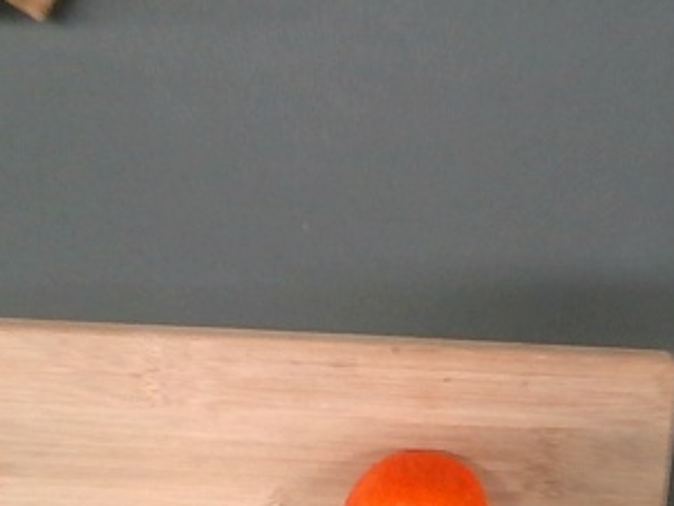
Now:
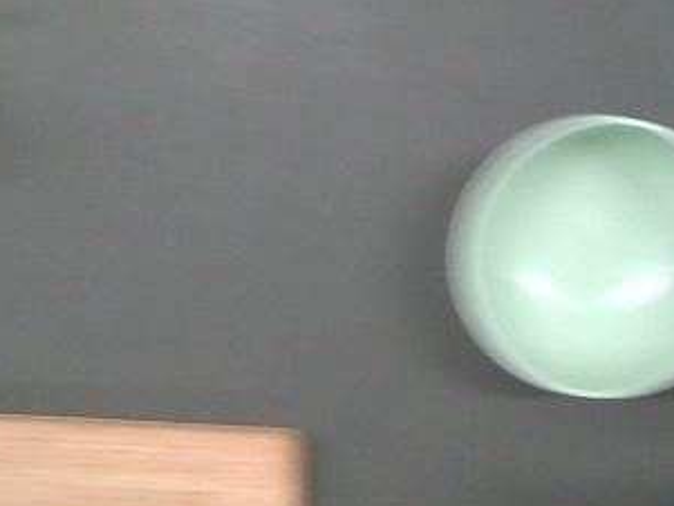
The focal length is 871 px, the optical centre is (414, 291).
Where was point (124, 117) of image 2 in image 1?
out of view
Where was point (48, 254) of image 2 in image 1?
[364, 122]
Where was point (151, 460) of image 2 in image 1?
[496, 390]
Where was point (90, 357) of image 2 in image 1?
[413, 259]
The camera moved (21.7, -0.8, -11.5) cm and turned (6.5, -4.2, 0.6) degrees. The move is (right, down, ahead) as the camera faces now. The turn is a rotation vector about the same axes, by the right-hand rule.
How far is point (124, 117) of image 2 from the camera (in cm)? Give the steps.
In image 1: out of view, so can't triangulate
Estimated depth ≈ 48.4 cm
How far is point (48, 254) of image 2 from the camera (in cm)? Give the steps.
In image 1: (364, 122)
Lens distortion: small
With the camera's turn undone = (364, 122) rotated by (-6.5, 4.2, -0.6) degrees = (427, 223)
Parallax in x = 427 − 48 = 379 px
Pixels from centre = 427 − 414 = 13 px
Depth = (focal length × move right − pixels from centre × move ahead) ÷ parallax = (871 × 21.7 − 13 × (-11.5)) ÷ 379 = (18900.7 − (-149.5)) ÷ 379 = 19050.2 ÷ 379 = 50.3 cm
